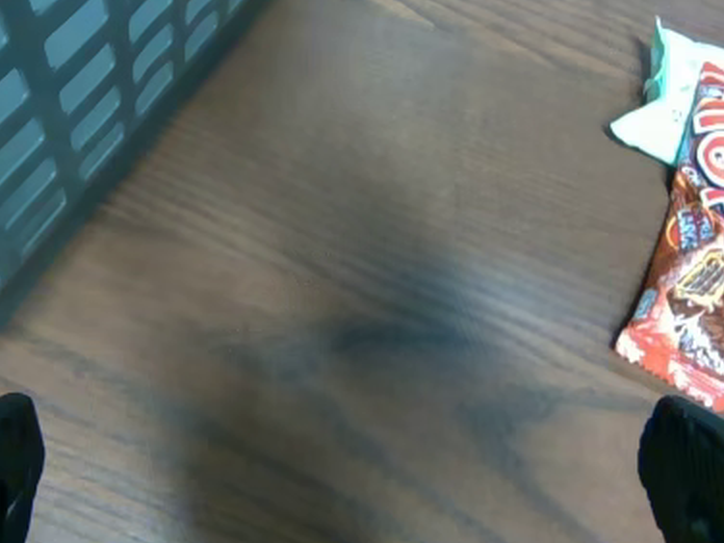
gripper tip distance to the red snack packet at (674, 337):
9.2 inches
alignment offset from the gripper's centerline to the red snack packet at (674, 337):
5.9 inches to the right; 3.9 inches down
